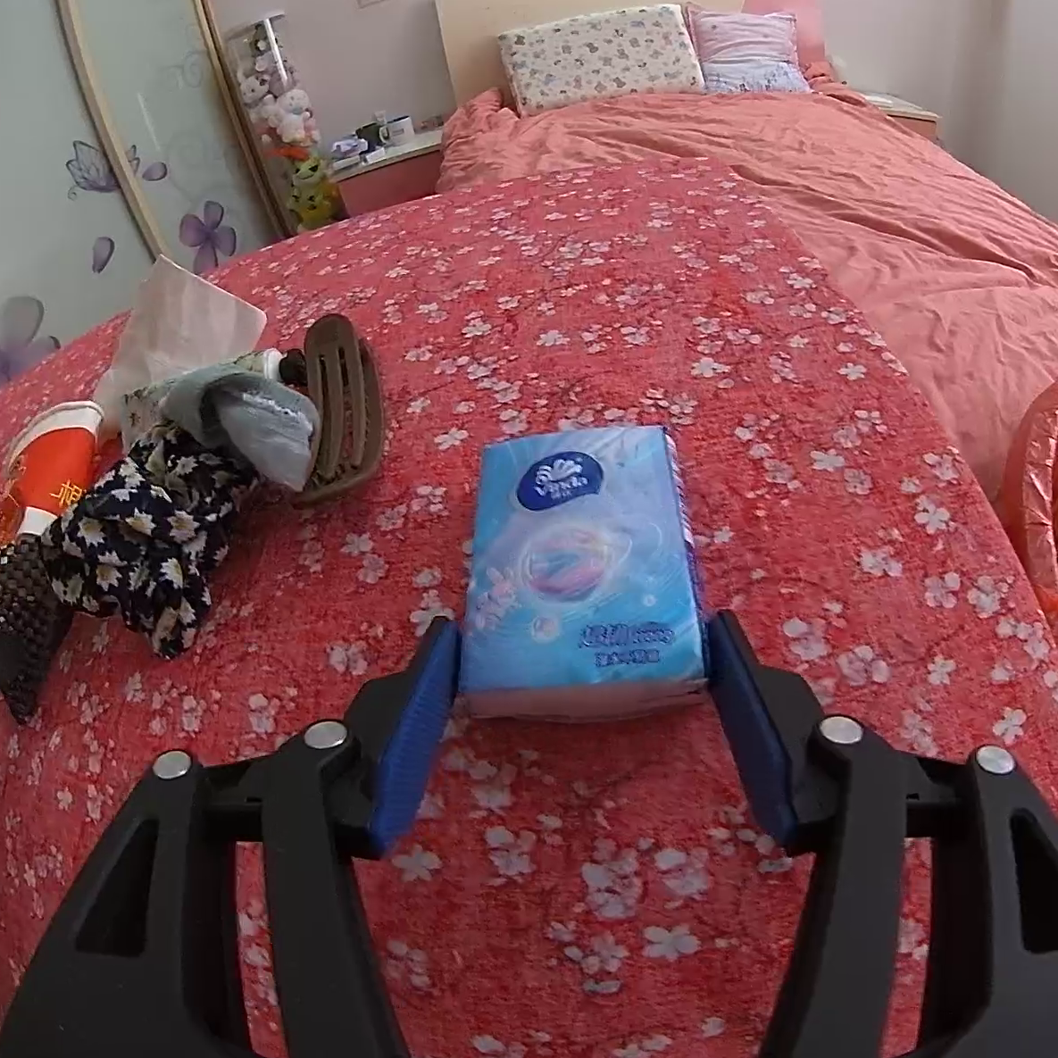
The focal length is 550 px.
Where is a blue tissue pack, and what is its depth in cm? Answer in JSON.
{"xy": [581, 558], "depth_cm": 11.9}
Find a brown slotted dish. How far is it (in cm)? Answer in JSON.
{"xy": [345, 406], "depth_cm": 17.2}
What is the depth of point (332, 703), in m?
0.123
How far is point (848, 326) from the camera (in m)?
0.197
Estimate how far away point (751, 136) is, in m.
1.174
